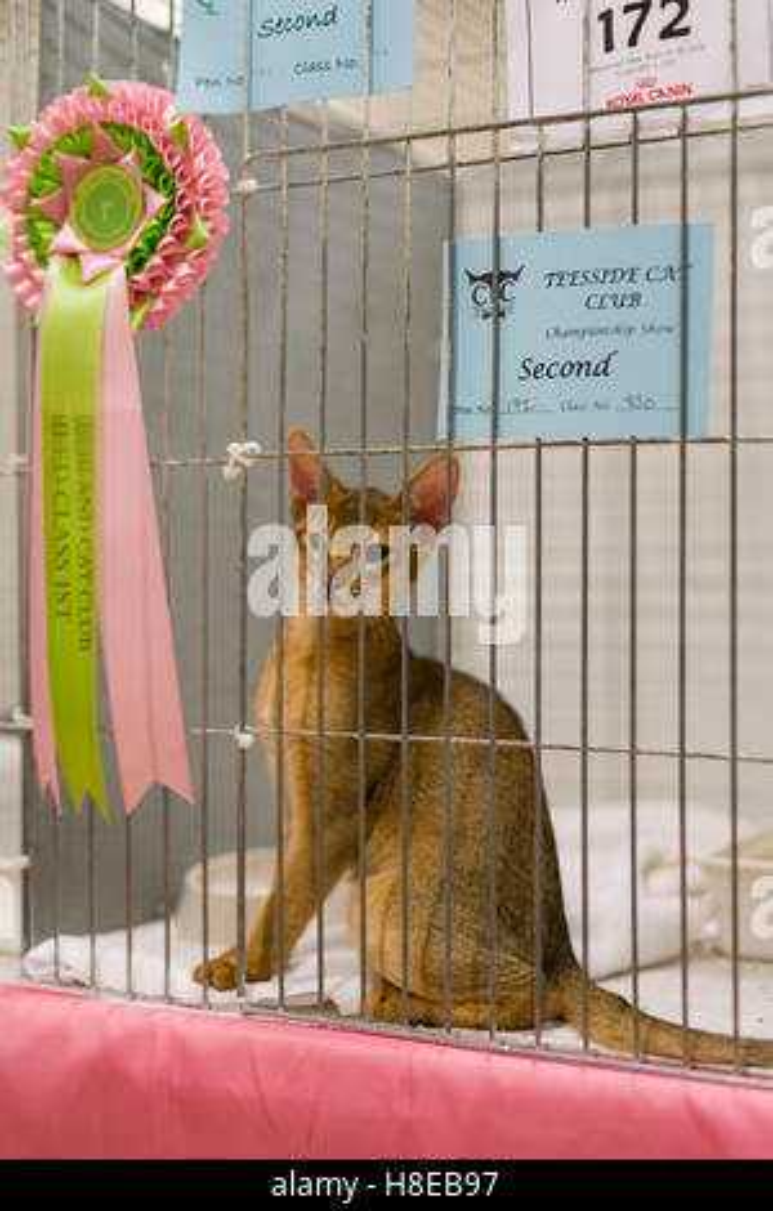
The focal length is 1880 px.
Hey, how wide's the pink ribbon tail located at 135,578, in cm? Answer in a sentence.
To grasp the pink ribbon tail located at 135,578, the gripper must open about 3.5 cm.

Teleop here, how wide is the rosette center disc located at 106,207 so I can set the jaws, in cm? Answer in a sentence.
The real-world width of the rosette center disc located at 106,207 is close to 4.8 cm.

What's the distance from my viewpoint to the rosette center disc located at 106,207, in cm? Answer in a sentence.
The camera is separated from the rosette center disc located at 106,207 by 105.2 cm.

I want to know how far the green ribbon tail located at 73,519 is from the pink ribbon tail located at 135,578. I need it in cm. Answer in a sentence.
Between the green ribbon tail located at 73,519 and the pink ribbon tail located at 135,578, the distance is 5.2 cm.

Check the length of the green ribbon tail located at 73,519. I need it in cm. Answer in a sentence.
The true length of the green ribbon tail located at 73,519, not its pixel size, is 30.8 cm.

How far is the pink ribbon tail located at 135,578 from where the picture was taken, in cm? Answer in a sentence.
Along the camera's viewing axis, the pink ribbon tail located at 135,578 is 104.7 cm out.

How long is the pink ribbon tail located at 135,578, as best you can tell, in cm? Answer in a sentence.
The overall length of the pink ribbon tail located at 135,578 works out to 29.7 cm.

